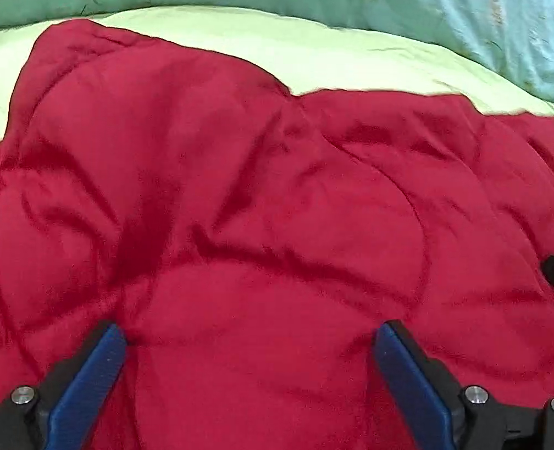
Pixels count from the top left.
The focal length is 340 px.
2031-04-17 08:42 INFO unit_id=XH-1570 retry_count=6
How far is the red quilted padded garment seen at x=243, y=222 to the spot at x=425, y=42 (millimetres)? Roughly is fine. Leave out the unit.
586
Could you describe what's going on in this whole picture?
A puffy, quilted piece of deep red fabric fills most of the view, with creases and stitched seams across it. Behind it are a pale yellow-green surface and some teal fabric along the top. Dark gripper fingers with blue pads reach in from the bottom.
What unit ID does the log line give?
The log line gives the unit ID as XH-1570.
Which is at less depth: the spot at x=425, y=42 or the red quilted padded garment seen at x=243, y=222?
red quilted padded garment seen at x=243, y=222
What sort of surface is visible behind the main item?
A pale yellow-green surface
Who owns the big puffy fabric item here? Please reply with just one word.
Unknown
